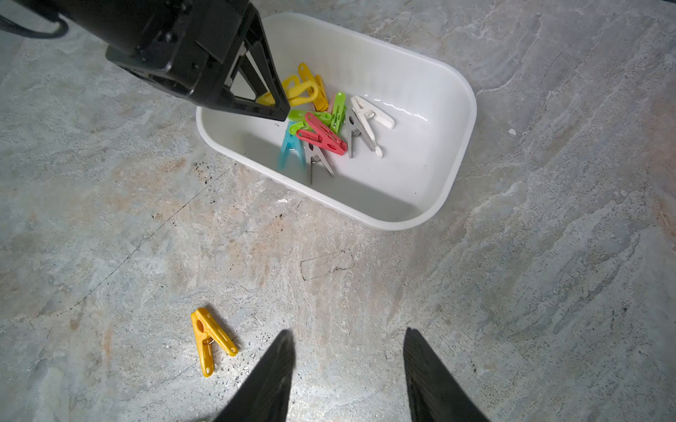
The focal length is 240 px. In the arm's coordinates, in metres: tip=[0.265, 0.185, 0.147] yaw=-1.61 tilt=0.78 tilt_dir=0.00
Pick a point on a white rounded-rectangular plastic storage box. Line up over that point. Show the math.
White rounded-rectangular plastic storage box: at (390, 191)
Going straight down, the gripper lands at: (349, 313)
Error right in the image ≈ 0.045 m
Error up in the image ≈ 0.118 m
Image right, in the arm's axes = (cos(yaw), sin(yaw)) = (cos(-1.61), sin(-1.61)) = (-0.039, -0.999)
Image up, in the arm's axes = (-sin(yaw), cos(yaw)) = (0.999, -0.039)
Move = error right · image right + error up · image up = 0.045 · (-0.039, -0.999) + 0.118 · (0.999, -0.039) = (0.116, -0.050) m
Goal = tip + move = (0.265, 0.185) + (0.116, -0.050) = (0.381, 0.135) m
Length of the move = √(0.116² + (-0.050)²) = 0.126 m
Lined up to begin with (within 0.02 m)? 0.126 ≥ 0.02, so no
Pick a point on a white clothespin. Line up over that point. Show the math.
White clothespin: at (364, 109)
Going straight down, the gripper lands at: (349, 313)
Error right in the image ≈ 0.019 m
Error up in the image ≈ 0.211 m
Image right, in the arm's axes = (cos(yaw), sin(yaw)) = (cos(-1.61), sin(-1.61)) = (-0.039, -0.999)
Image up, in the arm's axes = (-sin(yaw), cos(yaw)) = (0.999, -0.039)
Move = error right · image right + error up · image up = 0.019 · (-0.039, -0.999) + 0.211 · (0.999, -0.039) = (0.210, -0.027) m
Goal = tip + move = (0.265, 0.185) + (0.210, -0.027) = (0.475, 0.158) m
Length of the move = √(0.210² + (-0.027)²) = 0.212 m
Lined up to begin with (within 0.02 m)? 0.212 ≥ 0.02, so no
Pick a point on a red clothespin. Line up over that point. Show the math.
Red clothespin: at (325, 138)
Going straight down, the gripper lands at: (349, 313)
Error right in the image ≈ -0.027 m
Error up in the image ≈ 0.167 m
Image right, in the arm's axes = (cos(yaw), sin(yaw)) = (cos(-1.61), sin(-1.61)) = (-0.039, -0.999)
Image up, in the arm's axes = (-sin(yaw), cos(yaw)) = (0.999, -0.039)
Move = error right · image right + error up · image up = -0.027 · (-0.039, -0.999) + 0.167 · (0.999, -0.039) = (0.168, 0.020) m
Goal = tip + move = (0.265, 0.185) + (0.168, 0.020) = (0.433, 0.205) m
Length of the move = √(0.168² + 0.020²) = 0.169 m
Lined up to begin with (within 0.02 m)? 0.169 ≥ 0.02, so no
